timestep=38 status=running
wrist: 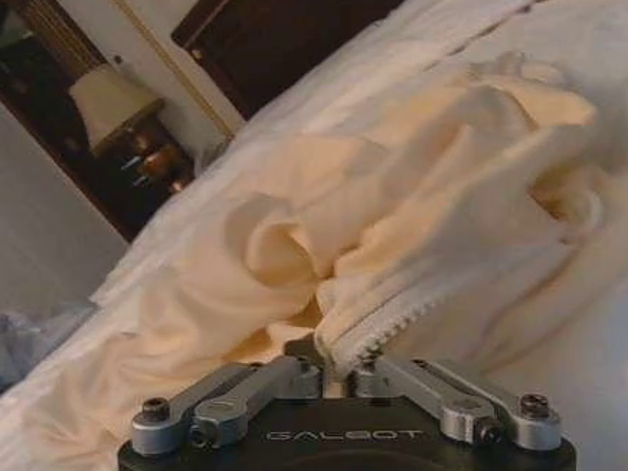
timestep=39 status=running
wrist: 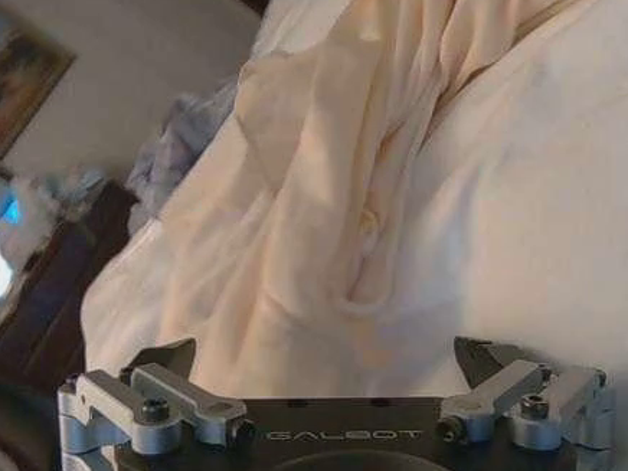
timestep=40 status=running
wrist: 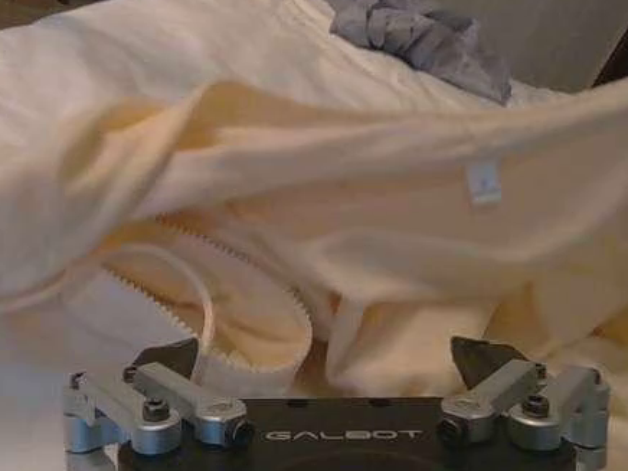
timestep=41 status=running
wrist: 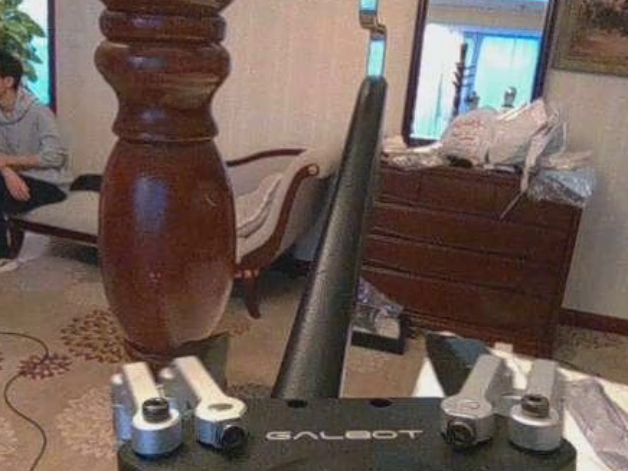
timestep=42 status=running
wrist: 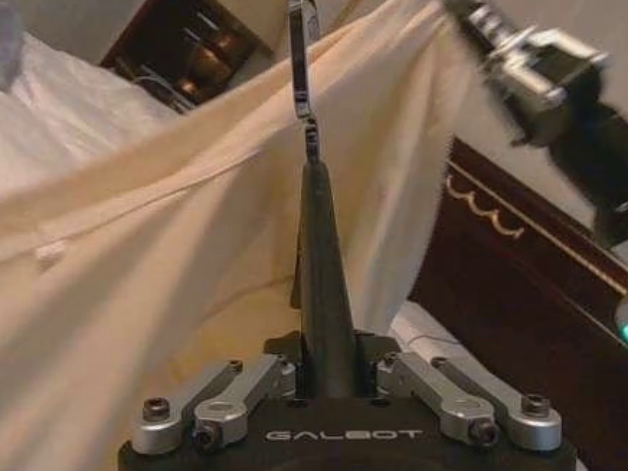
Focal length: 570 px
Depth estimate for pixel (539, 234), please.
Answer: 1.83 m
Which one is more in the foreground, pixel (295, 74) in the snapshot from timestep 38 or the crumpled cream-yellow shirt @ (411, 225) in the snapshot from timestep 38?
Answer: the crumpled cream-yellow shirt @ (411, 225) in the snapshot from timestep 38
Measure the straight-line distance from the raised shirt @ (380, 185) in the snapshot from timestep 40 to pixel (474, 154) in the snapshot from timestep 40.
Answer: 0.04 m
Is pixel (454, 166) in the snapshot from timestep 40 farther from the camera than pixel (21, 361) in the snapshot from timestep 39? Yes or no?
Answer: no
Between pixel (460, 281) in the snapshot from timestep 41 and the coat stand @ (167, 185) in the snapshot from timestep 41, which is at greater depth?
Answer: pixel (460, 281) in the snapshot from timestep 41
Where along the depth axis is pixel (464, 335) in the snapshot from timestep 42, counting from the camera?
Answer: 1.88 m
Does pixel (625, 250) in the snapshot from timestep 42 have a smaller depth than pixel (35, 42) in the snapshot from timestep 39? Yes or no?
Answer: yes
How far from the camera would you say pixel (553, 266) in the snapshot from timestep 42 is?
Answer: 1.79 m
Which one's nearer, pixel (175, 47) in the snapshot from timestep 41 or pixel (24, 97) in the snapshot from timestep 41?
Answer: pixel (175, 47) in the snapshot from timestep 41
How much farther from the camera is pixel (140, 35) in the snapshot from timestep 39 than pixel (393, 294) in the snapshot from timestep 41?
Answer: 0.64 m
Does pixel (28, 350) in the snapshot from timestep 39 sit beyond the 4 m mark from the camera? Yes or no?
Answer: no
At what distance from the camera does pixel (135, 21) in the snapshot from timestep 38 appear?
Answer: 2.64 m
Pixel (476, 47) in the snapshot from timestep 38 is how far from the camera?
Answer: 0.71 m
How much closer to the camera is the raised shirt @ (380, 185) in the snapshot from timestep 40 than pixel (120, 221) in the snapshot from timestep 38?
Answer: 3.63 m
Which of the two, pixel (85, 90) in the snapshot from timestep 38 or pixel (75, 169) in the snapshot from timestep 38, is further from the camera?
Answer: pixel (75, 169) in the snapshot from timestep 38
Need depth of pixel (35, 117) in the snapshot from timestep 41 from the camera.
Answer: 3.04 m
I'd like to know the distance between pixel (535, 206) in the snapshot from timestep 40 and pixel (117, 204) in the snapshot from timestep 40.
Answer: 0.19 m
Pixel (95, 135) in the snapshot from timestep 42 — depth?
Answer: 1.17 m
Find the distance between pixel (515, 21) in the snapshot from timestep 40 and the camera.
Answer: 3.52 m
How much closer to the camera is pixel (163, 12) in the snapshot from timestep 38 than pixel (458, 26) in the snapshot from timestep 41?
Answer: 0.53 m
